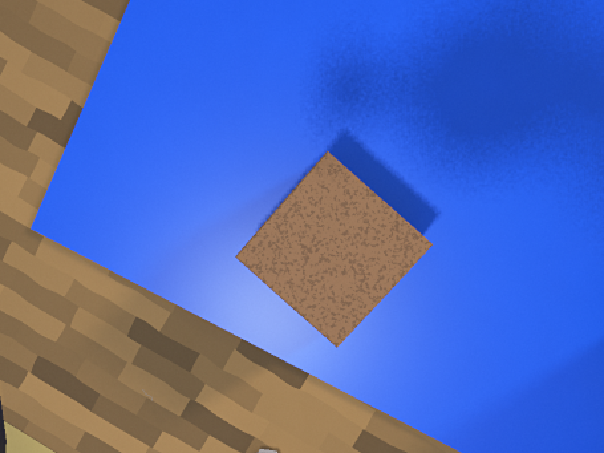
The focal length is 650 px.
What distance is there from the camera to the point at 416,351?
0.402 metres

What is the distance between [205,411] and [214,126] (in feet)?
0.594

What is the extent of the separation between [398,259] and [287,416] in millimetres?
138

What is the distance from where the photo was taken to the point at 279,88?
1.300 feet

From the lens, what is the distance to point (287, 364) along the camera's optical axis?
1.351 feet

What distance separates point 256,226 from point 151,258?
0.070m

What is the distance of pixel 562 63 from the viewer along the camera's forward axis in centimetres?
38.3

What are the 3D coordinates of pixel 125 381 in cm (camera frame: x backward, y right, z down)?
(-42.1, -11.5, 10.1)

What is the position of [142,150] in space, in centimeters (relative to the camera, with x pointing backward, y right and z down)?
(-40.6, -9.9, -4.7)

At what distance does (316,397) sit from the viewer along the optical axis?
0.412 metres

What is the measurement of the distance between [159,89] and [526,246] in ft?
0.787

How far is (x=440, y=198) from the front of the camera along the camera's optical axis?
0.394m

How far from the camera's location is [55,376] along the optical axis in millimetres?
425

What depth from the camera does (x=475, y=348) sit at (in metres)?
0.399
